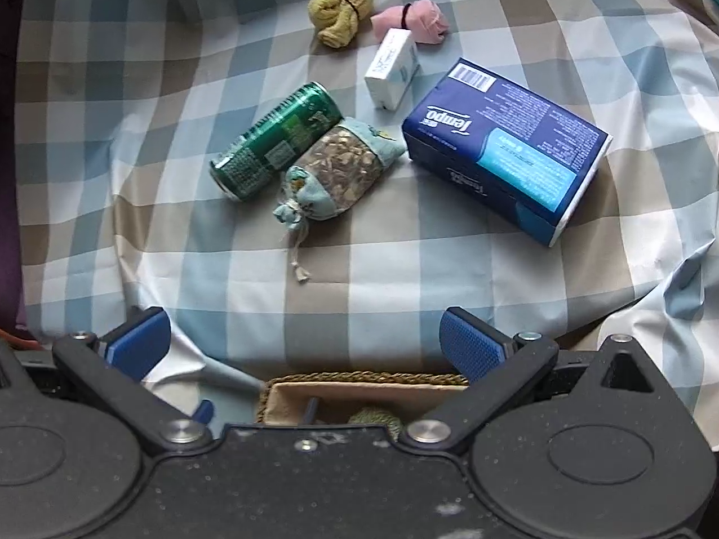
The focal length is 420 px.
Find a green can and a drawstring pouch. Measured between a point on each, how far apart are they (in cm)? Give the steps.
Green can: pixel (277, 141), depth ≈ 41.8 cm
Drawstring pouch: pixel (337, 175), depth ≈ 39.3 cm
Offset across the image ≈ 6.8 cm
Depth offset = 41.8 - 39.3 = 2.5 cm
Straight-line distance = √(offset across the image² + depth offset²) = √(6.8² + 2.5²) = 7.2 cm
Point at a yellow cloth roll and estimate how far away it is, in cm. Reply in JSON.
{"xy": [341, 11], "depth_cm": 48.3}
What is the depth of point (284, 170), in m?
0.440
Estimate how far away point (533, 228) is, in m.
0.311
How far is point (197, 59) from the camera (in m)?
0.616
